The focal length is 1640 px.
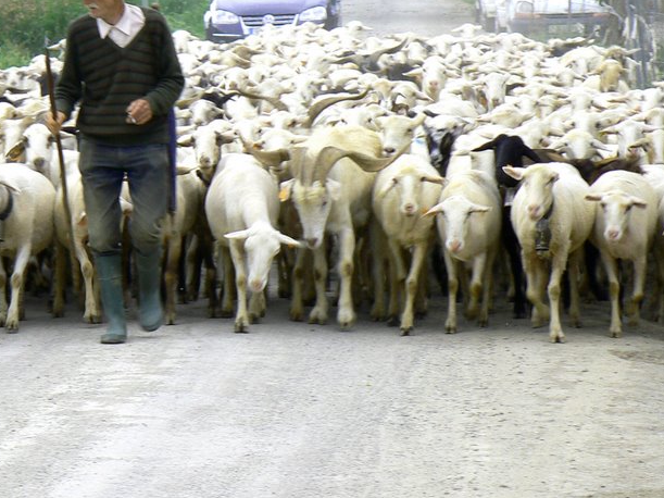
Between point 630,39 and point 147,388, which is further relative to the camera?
point 630,39

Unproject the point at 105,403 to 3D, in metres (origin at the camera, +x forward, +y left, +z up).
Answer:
(8.08, 1.11, -0.76)

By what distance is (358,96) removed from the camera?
1373 cm

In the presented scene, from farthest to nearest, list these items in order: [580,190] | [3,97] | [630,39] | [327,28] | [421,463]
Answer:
[327,28]
[630,39]
[3,97]
[580,190]
[421,463]

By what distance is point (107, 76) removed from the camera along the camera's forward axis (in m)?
9.40

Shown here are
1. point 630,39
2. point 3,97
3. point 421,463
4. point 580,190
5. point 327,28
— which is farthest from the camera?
point 327,28

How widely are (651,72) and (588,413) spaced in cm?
1074

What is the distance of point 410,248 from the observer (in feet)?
35.4

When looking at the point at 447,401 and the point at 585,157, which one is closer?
the point at 447,401

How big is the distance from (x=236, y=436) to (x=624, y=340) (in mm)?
3290

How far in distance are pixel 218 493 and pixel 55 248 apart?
433 centimetres

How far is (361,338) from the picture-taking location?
32.8 ft

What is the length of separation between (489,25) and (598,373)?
2269 centimetres

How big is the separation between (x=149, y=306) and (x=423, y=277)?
193 cm

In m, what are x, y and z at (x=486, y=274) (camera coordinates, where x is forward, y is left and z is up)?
(10.56, -0.98, -0.16)

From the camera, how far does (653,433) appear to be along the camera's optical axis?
776 centimetres

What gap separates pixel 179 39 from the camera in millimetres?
20846

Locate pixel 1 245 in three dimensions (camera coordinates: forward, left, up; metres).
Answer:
(10.42, 2.11, 0.02)

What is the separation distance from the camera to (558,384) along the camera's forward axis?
28.4ft

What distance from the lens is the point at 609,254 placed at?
10369 mm

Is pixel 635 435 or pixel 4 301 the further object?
pixel 4 301

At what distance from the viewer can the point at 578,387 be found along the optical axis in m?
8.60

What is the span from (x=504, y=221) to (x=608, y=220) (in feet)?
2.87
